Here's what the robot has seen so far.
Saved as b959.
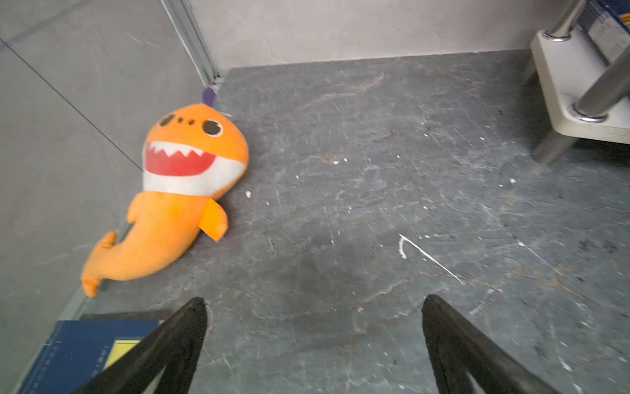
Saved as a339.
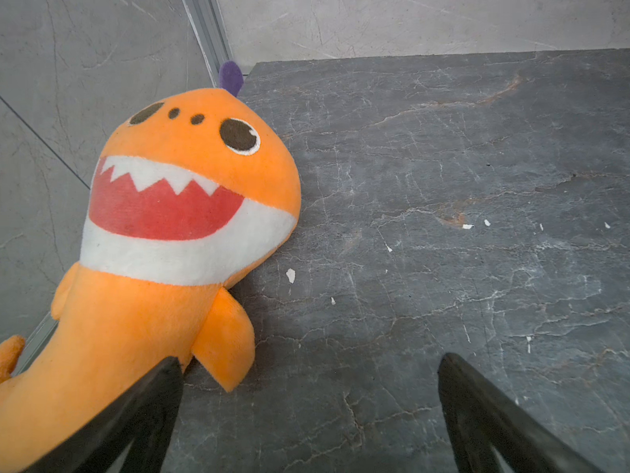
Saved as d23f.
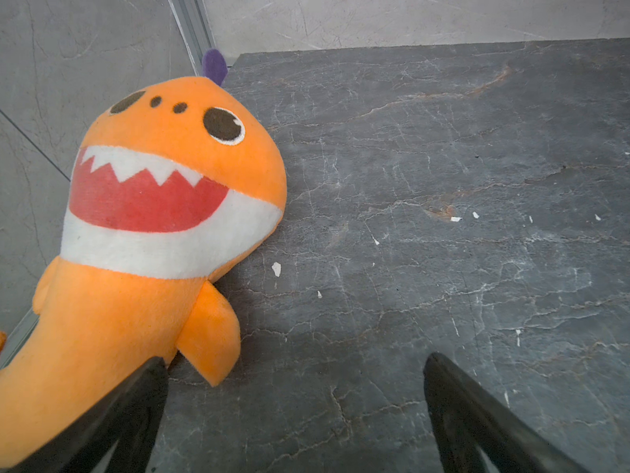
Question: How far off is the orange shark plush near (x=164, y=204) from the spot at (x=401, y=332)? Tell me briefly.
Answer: approx 138 millimeters

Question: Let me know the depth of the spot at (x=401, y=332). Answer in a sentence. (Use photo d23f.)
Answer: It's 155 millimeters away.

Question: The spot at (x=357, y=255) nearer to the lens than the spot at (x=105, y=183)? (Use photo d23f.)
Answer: no

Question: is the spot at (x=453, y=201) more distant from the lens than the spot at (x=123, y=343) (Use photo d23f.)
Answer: yes

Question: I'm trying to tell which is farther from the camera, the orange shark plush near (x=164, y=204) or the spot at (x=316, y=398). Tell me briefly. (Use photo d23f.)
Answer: Looks like the spot at (x=316, y=398).

